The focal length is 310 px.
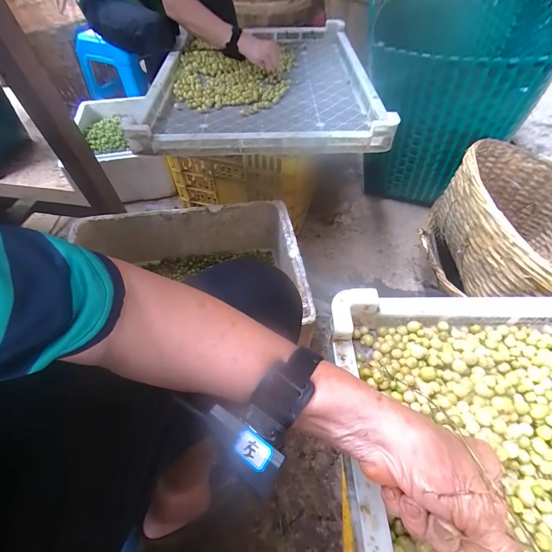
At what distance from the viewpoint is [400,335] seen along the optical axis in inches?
15.80

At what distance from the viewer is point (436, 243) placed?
0.842 m

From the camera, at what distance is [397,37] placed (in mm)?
1194

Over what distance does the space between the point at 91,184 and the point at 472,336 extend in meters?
0.825

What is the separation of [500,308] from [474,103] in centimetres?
58.2

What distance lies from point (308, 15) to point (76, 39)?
0.996 m

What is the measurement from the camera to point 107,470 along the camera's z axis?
266mm

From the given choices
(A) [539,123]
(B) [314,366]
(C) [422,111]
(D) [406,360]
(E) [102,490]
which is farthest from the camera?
(A) [539,123]

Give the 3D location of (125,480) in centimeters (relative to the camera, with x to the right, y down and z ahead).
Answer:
(-13.2, 18.0, 26.9)

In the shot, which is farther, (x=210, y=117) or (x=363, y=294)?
(x=210, y=117)

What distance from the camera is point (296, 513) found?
1.797 feet

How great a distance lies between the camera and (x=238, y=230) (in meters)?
0.844

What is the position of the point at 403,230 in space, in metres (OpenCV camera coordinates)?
(0.414, -0.148, 0.994)

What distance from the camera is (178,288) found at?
260 mm

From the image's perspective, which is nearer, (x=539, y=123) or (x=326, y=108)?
(x=326, y=108)

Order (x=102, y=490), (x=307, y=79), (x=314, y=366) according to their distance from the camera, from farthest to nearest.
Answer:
(x=307, y=79) > (x=102, y=490) > (x=314, y=366)

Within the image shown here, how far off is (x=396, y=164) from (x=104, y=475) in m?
1.007

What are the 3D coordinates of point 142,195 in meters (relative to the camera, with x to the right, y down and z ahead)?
(-0.468, -0.282, 1.072)

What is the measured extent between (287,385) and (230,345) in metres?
0.052

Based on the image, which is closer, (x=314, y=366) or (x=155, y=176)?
(x=314, y=366)

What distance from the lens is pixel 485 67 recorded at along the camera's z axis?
2.150ft

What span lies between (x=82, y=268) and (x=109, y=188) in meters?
0.677

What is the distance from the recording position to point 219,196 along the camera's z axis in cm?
92.4
